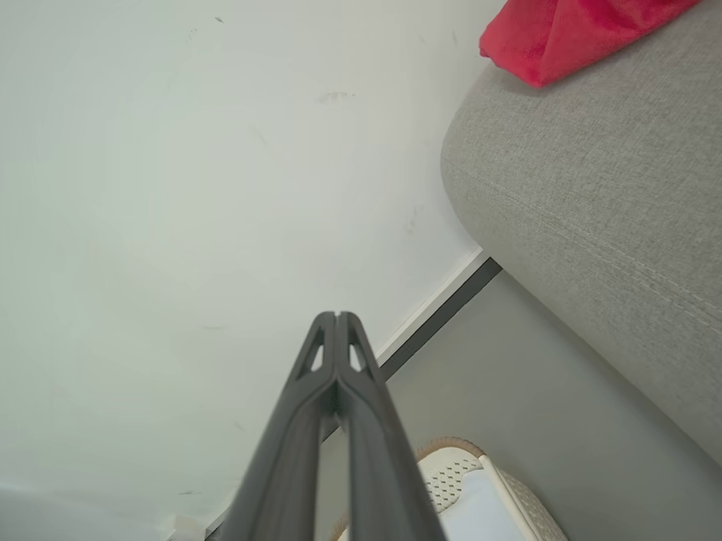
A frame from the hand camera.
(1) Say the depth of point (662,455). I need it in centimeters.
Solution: Approximately 38.5 centimeters
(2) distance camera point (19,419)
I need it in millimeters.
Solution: Approximately 640 millimeters
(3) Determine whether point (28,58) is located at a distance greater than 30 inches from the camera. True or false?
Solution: False
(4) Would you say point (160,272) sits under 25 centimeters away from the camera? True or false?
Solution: False
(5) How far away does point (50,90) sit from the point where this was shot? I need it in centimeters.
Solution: Approximately 43.6 centimeters
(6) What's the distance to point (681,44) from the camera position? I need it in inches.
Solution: Approximately 8.1 inches
